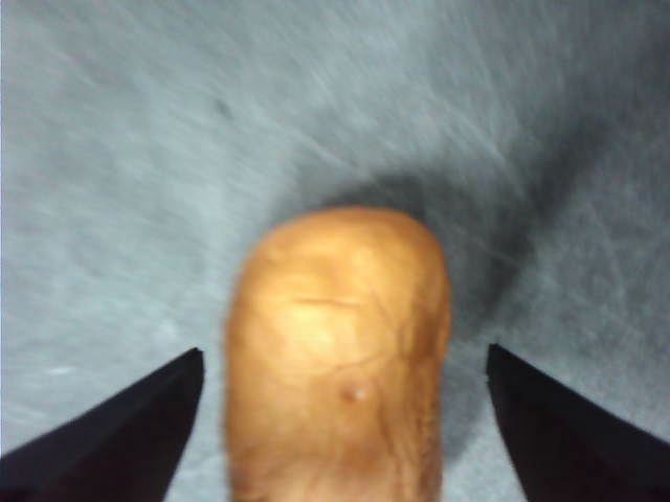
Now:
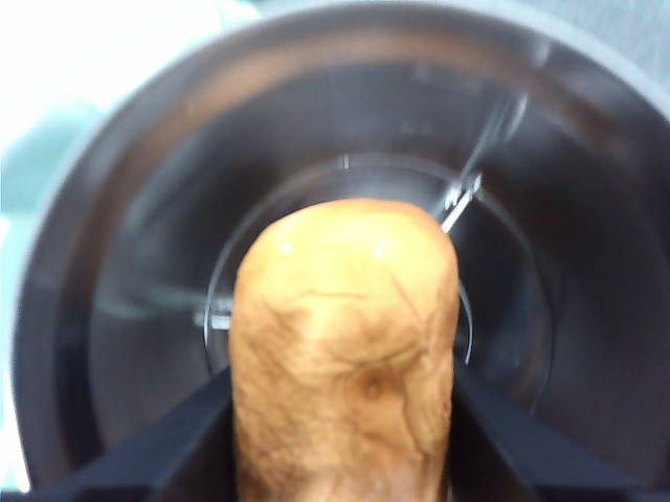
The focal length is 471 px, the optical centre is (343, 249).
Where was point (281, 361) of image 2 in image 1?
moved
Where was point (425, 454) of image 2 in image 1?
moved
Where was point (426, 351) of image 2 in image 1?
moved
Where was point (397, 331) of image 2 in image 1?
moved
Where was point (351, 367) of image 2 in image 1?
moved
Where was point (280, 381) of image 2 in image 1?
moved
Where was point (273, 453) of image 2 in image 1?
moved
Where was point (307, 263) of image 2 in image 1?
moved
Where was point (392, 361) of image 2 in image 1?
moved
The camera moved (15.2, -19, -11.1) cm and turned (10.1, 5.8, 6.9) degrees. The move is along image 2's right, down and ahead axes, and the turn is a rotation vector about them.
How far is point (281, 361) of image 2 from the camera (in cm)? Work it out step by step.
In image 1: it moved, so can't triangulate
Depth by eye: about 8.2 cm
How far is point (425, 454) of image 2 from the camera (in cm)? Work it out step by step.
In image 1: it moved, so can't triangulate
Depth by eye: about 8.1 cm
